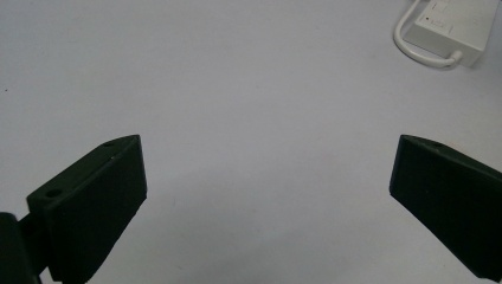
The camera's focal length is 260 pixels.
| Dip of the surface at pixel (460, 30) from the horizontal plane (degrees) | 3 |
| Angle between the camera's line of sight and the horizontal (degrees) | 52 |
